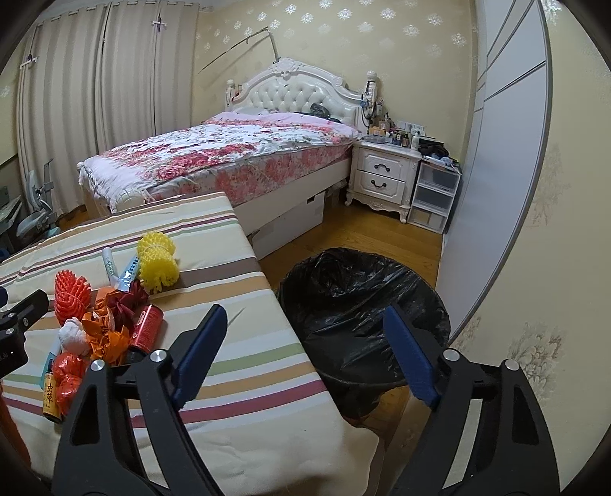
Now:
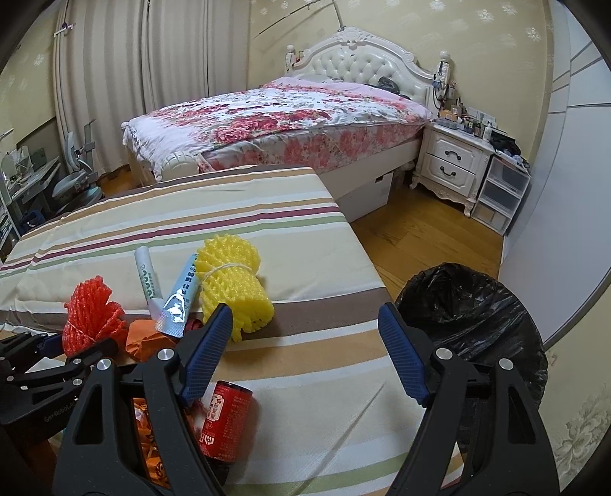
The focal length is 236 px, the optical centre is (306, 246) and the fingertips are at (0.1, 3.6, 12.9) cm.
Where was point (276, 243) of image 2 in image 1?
[189, 240]
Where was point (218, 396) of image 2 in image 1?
[142, 312]
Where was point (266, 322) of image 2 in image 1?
[175, 280]
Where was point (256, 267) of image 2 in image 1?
[171, 250]
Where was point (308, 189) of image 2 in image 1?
[217, 206]
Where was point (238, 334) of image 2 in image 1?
[159, 286]
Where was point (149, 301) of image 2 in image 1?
[110, 277]
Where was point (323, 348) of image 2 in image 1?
[208, 291]
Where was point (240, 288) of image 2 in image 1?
[159, 256]
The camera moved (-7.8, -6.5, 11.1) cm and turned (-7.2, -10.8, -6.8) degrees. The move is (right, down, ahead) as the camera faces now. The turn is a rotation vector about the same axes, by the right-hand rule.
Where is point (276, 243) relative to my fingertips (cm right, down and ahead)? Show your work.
Same point in image 1: (189, 240)
Lens distortion: small
Without the rotation = (189, 240) rotated by (7.2, 10.8, 6.8) degrees = (242, 201)
Disparity in y = 201 - 243 = -42 px
Pixels from centre = 201 - 246 = -45 px
Depth = (focal length · move down - pixels from centre · move ahead) / disparity = (236 · (-6.5) - (-45) · 11.1) / (-42) = (-1534 - (-499.5)) / (-42) = -1034.5 / (-42) = 24.6 cm
Right of the camera = (x - centre x) · depth / focal length = (276 - 306) · 24.6 / 236 = -3.1 cm
Down from the camera = (y - centre y) · depth / focal length = (243 - 246) · 24.6 / 236 = -0.3 cm
Offset = (right, down, depth) - fingertips = (-3.1, -0.3, 24.6) - (0.1, 3.6, 12.9) = (-3.2, -3.9, 11.7) cm
Between the fingers? no
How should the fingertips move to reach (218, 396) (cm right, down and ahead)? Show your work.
Same point in image 1: (142, 312)
Lens distortion: too large to triangulate
Depth ≈ 11.1 cm
Right of the camera ≈ -5.2 cm
Down from the camera ≈ 8.8 cm
Offset = (right, down, depth) - fingertips = (-5.2, 8.8, 11.1) - (0.1, 3.6, 12.9) = (-5.3, 5.2, -1.8) cm
Between the fingers? no
